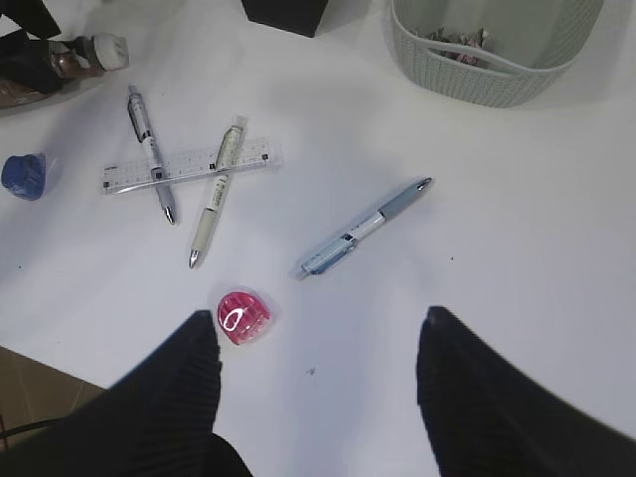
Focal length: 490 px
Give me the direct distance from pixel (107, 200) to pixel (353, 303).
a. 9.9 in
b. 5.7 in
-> a
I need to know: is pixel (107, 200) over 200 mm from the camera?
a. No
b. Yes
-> b
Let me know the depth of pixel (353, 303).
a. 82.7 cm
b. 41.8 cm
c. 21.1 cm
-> b
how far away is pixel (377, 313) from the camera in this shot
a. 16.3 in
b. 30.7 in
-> a
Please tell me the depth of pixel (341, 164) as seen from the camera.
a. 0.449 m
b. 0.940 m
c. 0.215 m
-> a
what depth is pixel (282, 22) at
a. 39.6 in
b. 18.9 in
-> b
